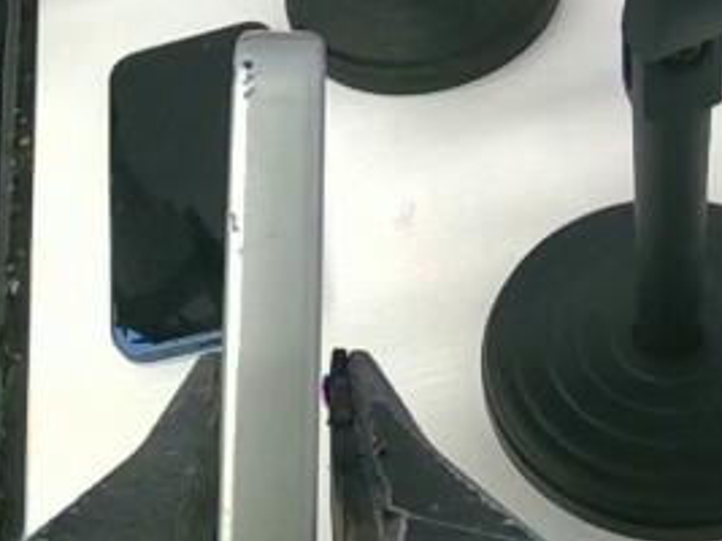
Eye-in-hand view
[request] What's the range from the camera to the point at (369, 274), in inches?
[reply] 16.0 inches
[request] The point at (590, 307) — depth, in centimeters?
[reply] 36.4 centimeters
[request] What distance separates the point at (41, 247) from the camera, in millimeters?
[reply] 445 millimeters
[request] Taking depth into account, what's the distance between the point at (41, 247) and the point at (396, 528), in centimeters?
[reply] 37.9 centimeters
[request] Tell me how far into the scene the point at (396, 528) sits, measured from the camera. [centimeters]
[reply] 8.9 centimeters
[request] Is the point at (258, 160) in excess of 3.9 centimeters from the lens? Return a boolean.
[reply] True
